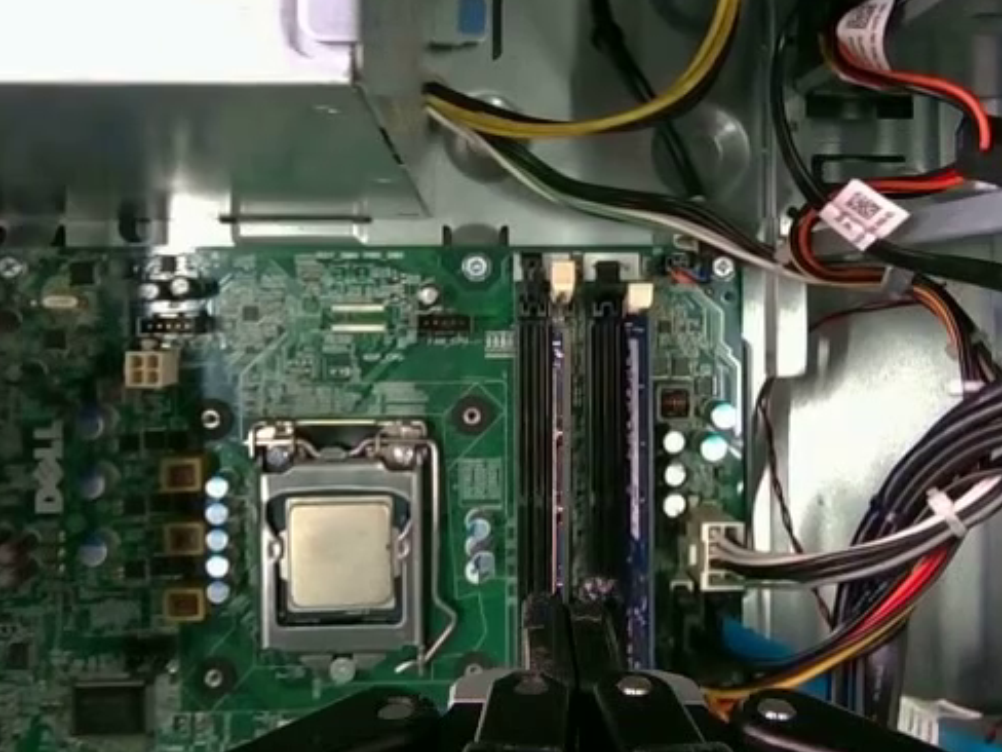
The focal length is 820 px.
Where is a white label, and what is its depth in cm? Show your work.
Position in the image: (859, 31)
Edge pixels: (861, 65), (867, 1)
Size in pixels = √((867 - 861)² + (65 - 1)²) = 64 px
Real size ≈ 1.4 cm
Distance = focal length × real size / size in pixels = 820 × 1.4 / 64 = 17.9 cm
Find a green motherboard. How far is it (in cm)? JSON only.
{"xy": [235, 475], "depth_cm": 23.2}
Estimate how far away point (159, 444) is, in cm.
23.1
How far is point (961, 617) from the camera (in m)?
0.265
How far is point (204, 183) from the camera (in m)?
0.176
